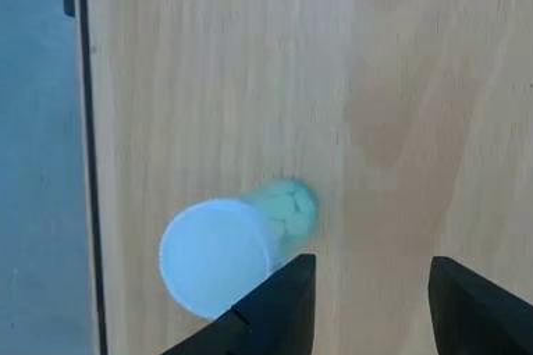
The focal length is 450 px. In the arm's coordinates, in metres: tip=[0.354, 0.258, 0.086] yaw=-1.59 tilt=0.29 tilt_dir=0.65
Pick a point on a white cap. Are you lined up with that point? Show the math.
White cap: at (220, 241)
Going straight down, the gripper lands at: (389, 238)
Offset right in the picture ~ -0.033 m
Offset up in the picture ~ 0.010 m
Picture right, in the arm's axes = (cos(yaw), sin(yaw)) = (cos(-1.59), sin(-1.59)) = (-0.019, -1.000)
Picture up, in the arm's axes = (-sin(yaw), cos(yaw)) = (1.000, -0.019)
Move = offset right * picture right + offset up * picture up = -0.033 * (-0.019, -1.000) + 0.010 * (1.000, -0.019) = (0.011, 0.033) m
New position = tip + move = (0.354, 0.258) + (0.011, 0.033) = (0.365, 0.291) m
Length of the move = sqrt(0.011**2 + 0.033**2) = 0.035 m
Lined up (within 0.02 m)? 0.035 >= 0.02, so no
